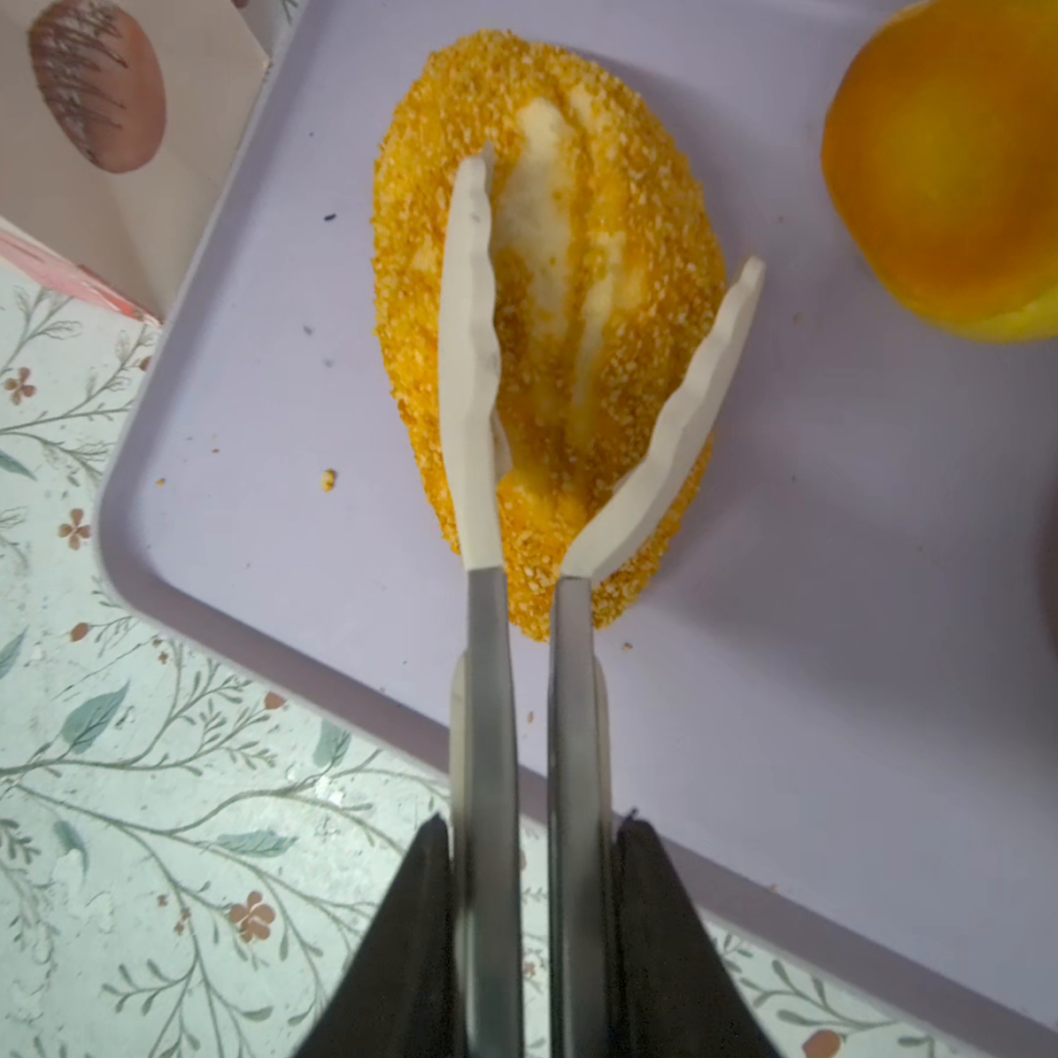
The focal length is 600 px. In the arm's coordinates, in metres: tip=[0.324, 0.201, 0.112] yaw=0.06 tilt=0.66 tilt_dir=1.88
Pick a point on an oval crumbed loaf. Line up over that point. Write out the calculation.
Oval crumbed loaf: pixel (622, 211)
Going straight down, the gripper lands at: (531, 857)
Error right in the image ≈ 0.017 m
Error up in the image ≈ 0.125 m
Image right, in the arm's axes = (cos(yaw), sin(yaw)) = (cos(0.06), sin(0.06)) = (0.998, 0.060)
Image up, in the arm's axes = (-sin(yaw), cos(yaw)) = (-0.060, 0.998)
Move = error right × image right + error up × image up = 0.017 × (0.998, 0.060) + 0.125 × (-0.060, 0.998) = (0.009, 0.126) m
Goal = tip + move = (0.324, 0.201) + (0.009, 0.126) = (0.333, 0.327) m
Distance to move = √(0.009² + 0.126²) = 0.126 m
Already lined up (within 0.02 m)? 0.126 ≥ 0.02, so no
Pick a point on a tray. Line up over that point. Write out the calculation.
Tray: pixel (845, 599)
Going straight down, the gripper lands at: (531, 857)
Error right in the image ≈ 0.078 m
Error up in the image ≈ 0.040 m
Image right, in the arm's axes = (cos(yaw), sin(yaw)) = (cos(0.06), sin(0.06)) = (0.998, 0.060)
Image up, in the arm's axes = (-sin(yaw), cos(yaw)) = (-0.060, 0.998)
Move = error right × image right + error up × image up = 0.078 × (0.998, 0.060) + 0.040 × (-0.060, 0.998) = (0.075, 0.045) m
Goal = tip + move = (0.324, 0.201) + (0.075, 0.045) = (0.399, 0.246) m
Distance to move = √(0.075² + 0.045²) = 0.087 m
Already lined up (within 0.02 m)? 0.087 ≥ 0.02, so no
